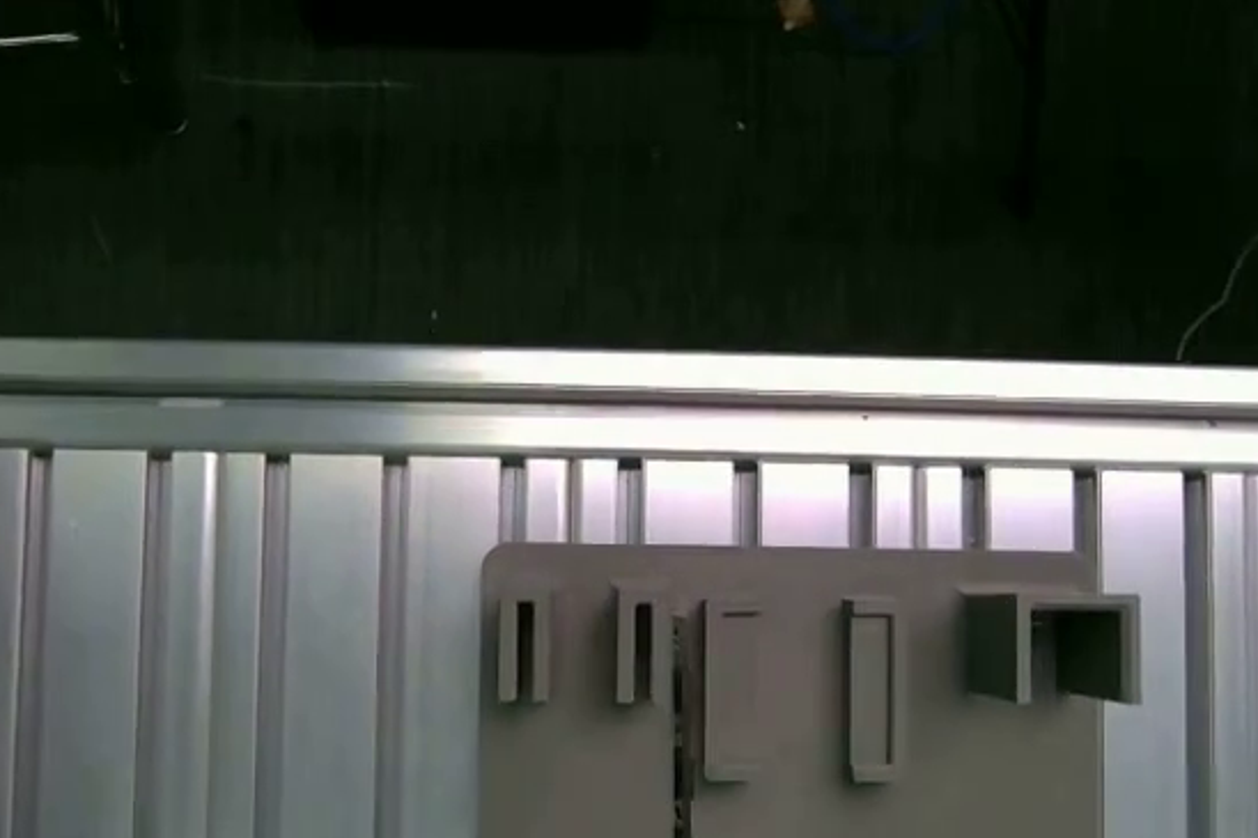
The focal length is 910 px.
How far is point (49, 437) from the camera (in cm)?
30.2
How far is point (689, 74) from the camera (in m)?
1.153
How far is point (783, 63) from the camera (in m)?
1.159
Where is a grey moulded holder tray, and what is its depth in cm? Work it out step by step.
Position in the image: (896, 715)
Edge pixels: (481, 784), (1101, 794)
Size in pixels = sqrt((1101 - 481)**2 + (794 - 784)**2) = 620 px
Real size ~ 20.8 cm
Depth = focal length * real size / size in pixels = 910 * 20.8 / 620 = 30.5 cm
